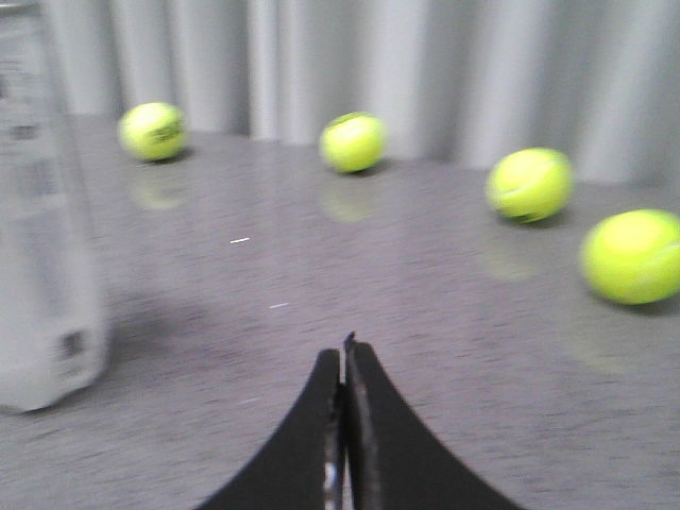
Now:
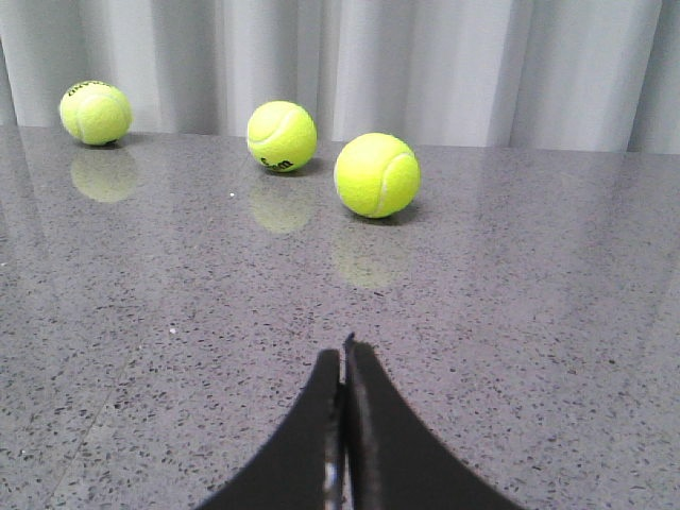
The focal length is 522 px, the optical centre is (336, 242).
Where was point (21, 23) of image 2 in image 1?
[296, 56]
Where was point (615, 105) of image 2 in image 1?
out of view
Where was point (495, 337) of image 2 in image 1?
out of view
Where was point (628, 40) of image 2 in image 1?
out of view
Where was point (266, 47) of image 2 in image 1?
[519, 80]
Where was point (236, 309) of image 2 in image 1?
[483, 401]
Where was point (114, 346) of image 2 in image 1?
hidden
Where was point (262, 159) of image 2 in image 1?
[505, 209]
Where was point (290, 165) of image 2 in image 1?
[534, 217]
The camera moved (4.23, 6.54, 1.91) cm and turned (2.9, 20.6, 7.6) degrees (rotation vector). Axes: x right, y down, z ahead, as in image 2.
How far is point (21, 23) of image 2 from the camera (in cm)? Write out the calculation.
Match in image 1: (296, 56)
Lens distortion: small
Corrected for the turn = (296, 56) rotated by (-2.9, -20.6, -7.6) degrees = (70, 88)
Parallax in y = 88 - 23 = 65 px
Pixels from centre = 88 - 242 = -154 px
Depth = (focal length * move down - pixels from centre * move ahead) / parallax = (522 * 6.54 - (-154) * 1.91) / 65 = (3413.88 - (-294.14)) / 65 = 3708.02 / 65 = 57.0 cm
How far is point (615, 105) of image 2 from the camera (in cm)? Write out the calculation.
Match in image 1: out of view, so can't triangulate
Depth ≈ 63.1 cm
